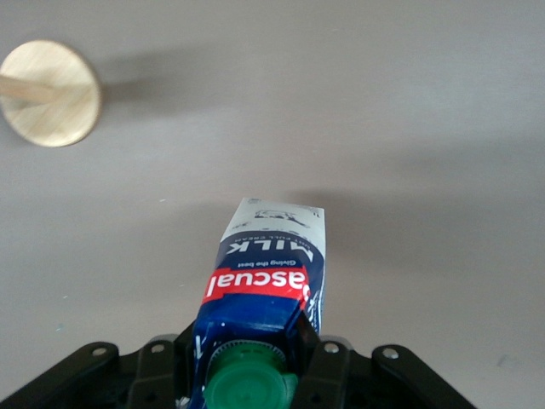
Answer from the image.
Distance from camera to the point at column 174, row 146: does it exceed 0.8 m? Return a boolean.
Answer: False
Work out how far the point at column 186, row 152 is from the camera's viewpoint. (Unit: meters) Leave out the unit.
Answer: 0.417
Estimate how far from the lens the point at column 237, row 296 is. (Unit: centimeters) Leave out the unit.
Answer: 13.6
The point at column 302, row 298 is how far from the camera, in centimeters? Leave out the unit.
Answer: 14.3
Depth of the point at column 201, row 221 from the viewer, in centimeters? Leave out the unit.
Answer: 43.3
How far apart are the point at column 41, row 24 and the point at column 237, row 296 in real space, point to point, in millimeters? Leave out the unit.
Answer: 455
